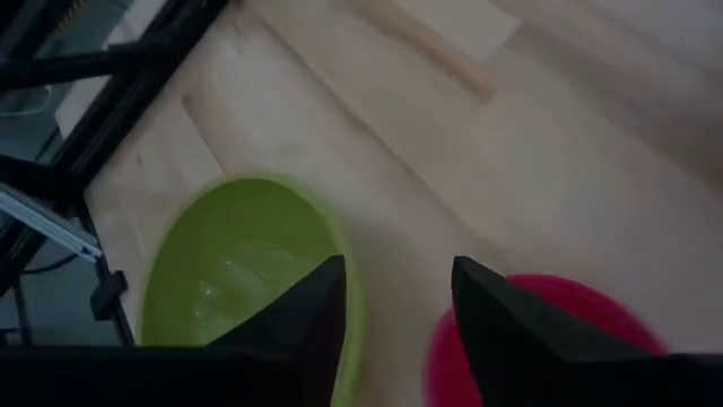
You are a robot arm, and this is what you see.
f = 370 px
What's the left-right separation from the fingertips to the green bowl @ 244,266? Give it in m.

Something like 0.110 meters left.

From the wrist cam's point of view, where is the pink bowl @ 591,306 relative to the gripper's aim, horizontally and vertically? Give it in m.

That's 0.099 meters right and 0.051 meters down.

Compute the distance along the gripper's forward axis from the finger tips to the green bowl @ 244,266. Give it in m.

That'd be 0.172 meters.

how far in front of the tool tip is the pink bowl @ 591,306, along the approach
Give it in m.

I'd say 0.050 meters.

